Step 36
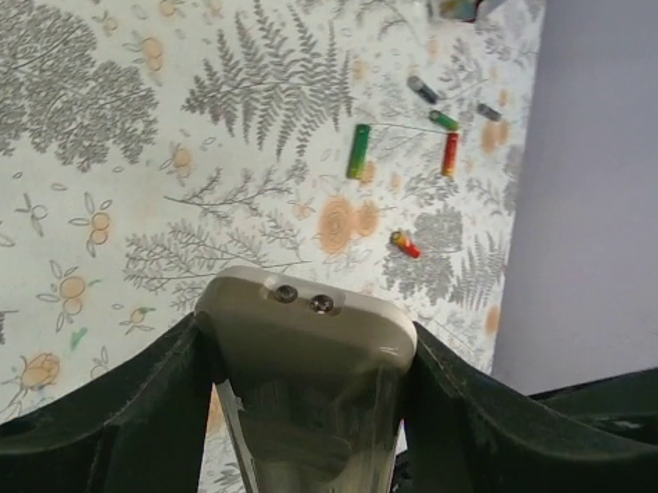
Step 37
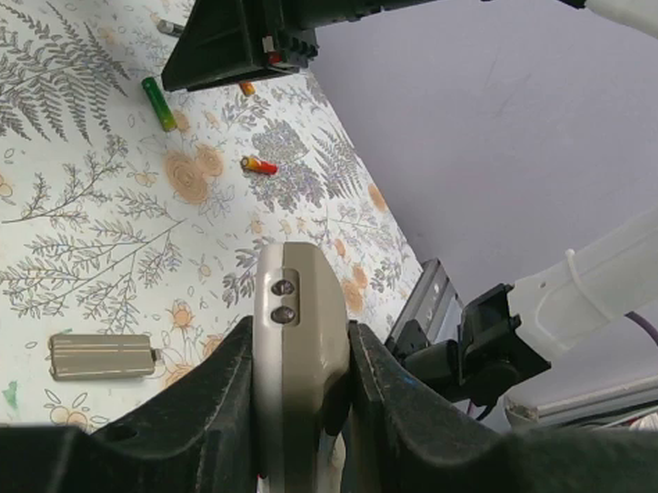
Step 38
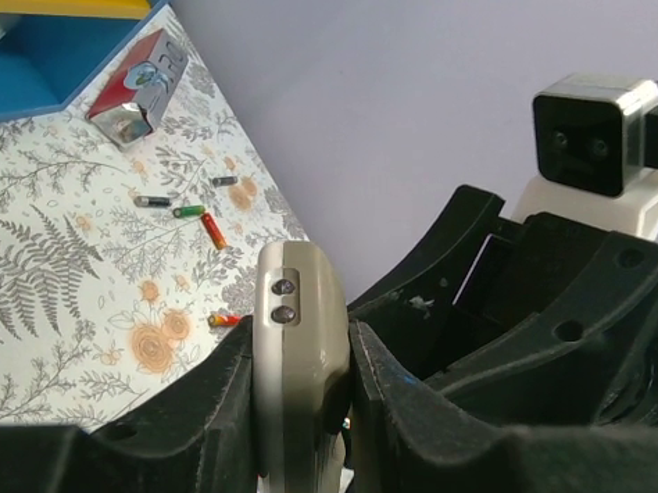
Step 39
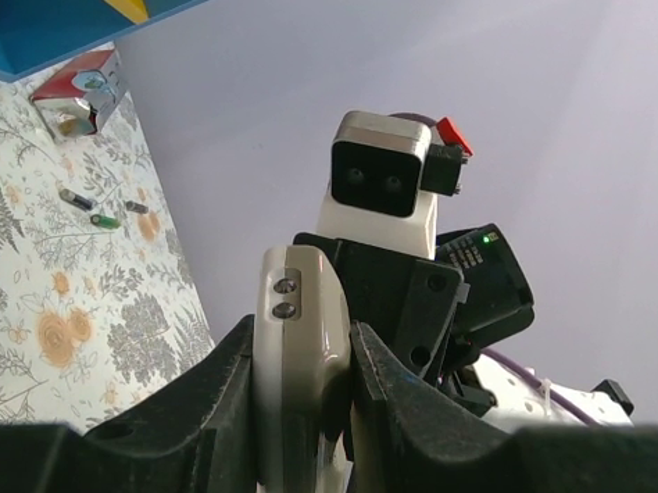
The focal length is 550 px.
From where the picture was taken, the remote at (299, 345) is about 11.0 cm away.
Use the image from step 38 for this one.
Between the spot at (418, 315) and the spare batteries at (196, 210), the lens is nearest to the spot at (418, 315).
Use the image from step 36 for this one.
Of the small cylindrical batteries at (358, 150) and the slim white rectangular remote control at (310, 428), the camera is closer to the slim white rectangular remote control.
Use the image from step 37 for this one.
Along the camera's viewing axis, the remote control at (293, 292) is 11.8 cm out.
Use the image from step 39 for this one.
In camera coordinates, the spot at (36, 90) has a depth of 52.1 cm.
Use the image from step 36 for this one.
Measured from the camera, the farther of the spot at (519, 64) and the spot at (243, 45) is the spot at (519, 64).
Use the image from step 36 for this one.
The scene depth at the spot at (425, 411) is 11.2 cm.
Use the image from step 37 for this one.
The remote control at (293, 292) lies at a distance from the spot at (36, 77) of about 30.0 cm.
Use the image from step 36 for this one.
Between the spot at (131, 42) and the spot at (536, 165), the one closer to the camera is the spot at (131, 42).
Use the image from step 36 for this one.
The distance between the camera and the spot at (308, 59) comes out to 38.1 cm.
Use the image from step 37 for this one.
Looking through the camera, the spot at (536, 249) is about 76.7 cm away.
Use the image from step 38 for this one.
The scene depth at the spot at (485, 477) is 4.0 cm.
